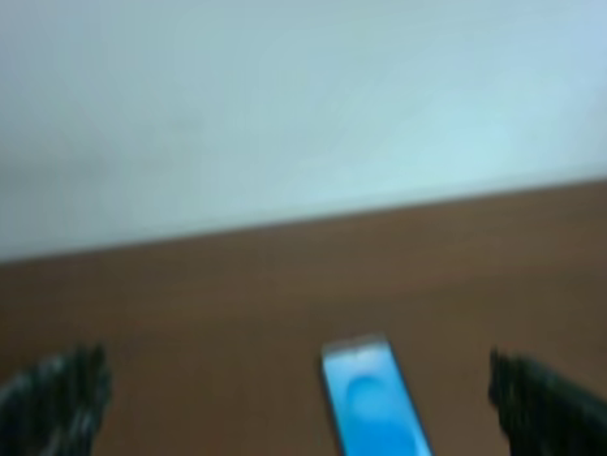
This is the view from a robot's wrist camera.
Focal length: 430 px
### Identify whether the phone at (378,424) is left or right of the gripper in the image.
From what I can see, right.

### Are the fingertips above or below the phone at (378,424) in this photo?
In the photo, the fingertips are above the phone at (378,424).

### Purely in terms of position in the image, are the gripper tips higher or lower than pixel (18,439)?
The gripper tips are higher in the image.

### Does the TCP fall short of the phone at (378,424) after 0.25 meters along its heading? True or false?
False

